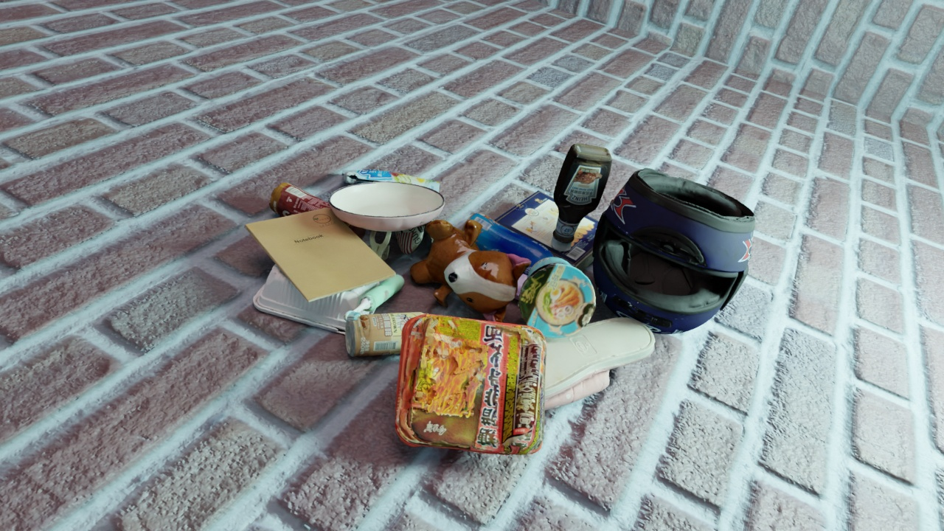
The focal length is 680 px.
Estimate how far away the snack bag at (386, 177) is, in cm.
131.5
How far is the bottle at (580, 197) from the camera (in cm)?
114.8
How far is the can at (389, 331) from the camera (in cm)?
95.8
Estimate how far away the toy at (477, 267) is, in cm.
106.1
